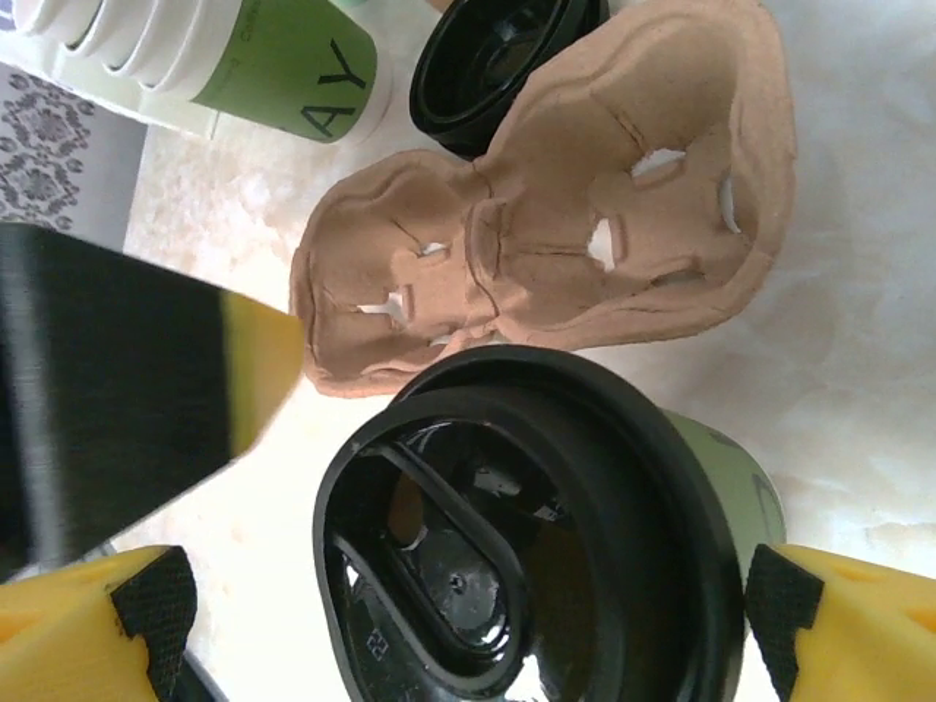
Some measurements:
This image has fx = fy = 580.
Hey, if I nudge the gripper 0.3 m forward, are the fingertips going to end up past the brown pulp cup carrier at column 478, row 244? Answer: yes
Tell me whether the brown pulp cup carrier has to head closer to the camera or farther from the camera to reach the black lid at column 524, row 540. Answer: closer
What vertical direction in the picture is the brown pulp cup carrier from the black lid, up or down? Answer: up
